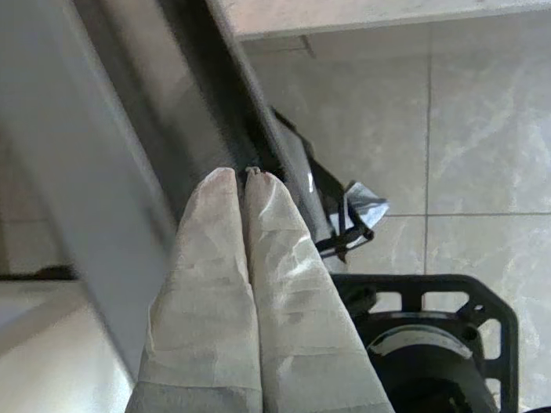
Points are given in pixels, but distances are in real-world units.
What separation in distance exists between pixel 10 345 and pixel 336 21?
12.36 inches

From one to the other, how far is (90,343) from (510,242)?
100.0 cm

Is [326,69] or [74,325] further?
[326,69]

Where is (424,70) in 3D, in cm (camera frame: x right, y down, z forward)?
(29.5, -27.5, 109.4)

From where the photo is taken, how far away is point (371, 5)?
352 mm

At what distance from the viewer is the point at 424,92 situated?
1104mm

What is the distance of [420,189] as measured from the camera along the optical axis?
1.155 metres

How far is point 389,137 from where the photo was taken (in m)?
1.134

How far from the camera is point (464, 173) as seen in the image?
1135mm

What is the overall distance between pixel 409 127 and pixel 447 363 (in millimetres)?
828

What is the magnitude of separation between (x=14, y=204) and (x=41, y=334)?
3.258 feet

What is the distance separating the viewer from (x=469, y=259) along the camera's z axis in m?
1.181

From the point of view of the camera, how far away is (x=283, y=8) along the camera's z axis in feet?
1.173

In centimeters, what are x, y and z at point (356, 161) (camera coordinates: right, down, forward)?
(17.0, -9.7, 115.5)

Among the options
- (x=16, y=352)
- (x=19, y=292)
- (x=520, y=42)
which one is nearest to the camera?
(x=16, y=352)

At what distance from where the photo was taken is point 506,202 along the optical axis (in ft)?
3.744

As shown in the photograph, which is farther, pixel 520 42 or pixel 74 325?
pixel 520 42

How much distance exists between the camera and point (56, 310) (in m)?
0.388

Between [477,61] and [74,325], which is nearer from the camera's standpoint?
[74,325]

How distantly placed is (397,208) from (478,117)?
24.1 cm

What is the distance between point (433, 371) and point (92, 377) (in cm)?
25.4

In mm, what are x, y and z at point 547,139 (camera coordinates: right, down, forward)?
(529, -131, 1101)

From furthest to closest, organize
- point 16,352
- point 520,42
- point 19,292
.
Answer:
point 520,42
point 19,292
point 16,352
